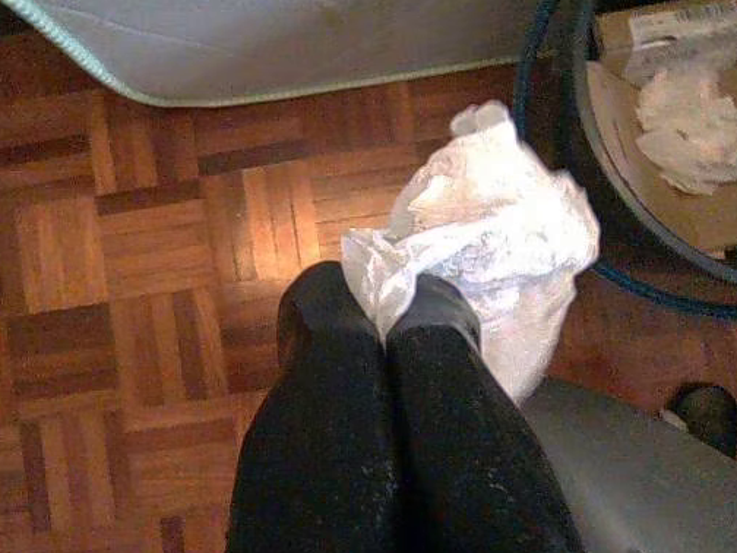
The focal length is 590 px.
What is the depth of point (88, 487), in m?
0.66
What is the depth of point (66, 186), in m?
0.68
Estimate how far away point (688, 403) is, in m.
0.61
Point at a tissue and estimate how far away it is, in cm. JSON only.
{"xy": [490, 247], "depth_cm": 10.6}
